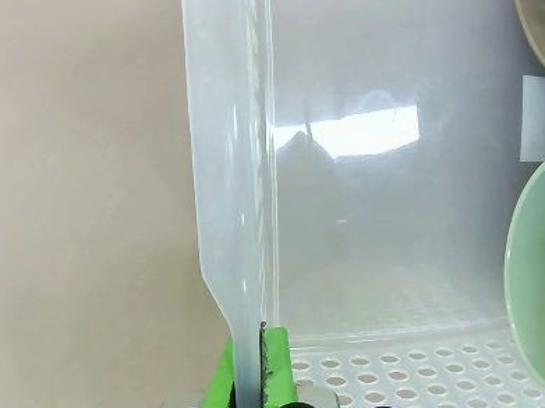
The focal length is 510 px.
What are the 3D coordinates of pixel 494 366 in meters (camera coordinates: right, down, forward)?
(0.100, 0.071, 0.203)

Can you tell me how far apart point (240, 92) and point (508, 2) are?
0.561 ft

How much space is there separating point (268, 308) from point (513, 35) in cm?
17.2

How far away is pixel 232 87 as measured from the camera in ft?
0.34

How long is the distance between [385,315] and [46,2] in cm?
21.3

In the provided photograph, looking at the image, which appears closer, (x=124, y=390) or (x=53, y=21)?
(x=53, y=21)

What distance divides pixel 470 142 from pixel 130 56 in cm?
15.6

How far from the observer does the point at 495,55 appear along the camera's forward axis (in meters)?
0.21

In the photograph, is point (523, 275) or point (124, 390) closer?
point (523, 275)

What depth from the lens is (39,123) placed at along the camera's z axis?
207mm

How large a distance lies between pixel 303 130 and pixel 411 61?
0.188 ft

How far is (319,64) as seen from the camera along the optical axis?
20.9 centimetres

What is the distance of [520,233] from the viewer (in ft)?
0.61

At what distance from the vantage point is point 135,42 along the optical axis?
20.2 cm

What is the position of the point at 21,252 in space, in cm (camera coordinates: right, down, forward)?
(-11.9, 2.3, 21.9)

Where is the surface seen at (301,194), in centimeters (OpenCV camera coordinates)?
(1.3, -0.4, 22.0)

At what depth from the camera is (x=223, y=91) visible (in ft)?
0.34

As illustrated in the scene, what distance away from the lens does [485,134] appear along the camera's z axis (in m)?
0.22

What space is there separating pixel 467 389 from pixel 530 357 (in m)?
0.03

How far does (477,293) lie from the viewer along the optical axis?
9.32 inches
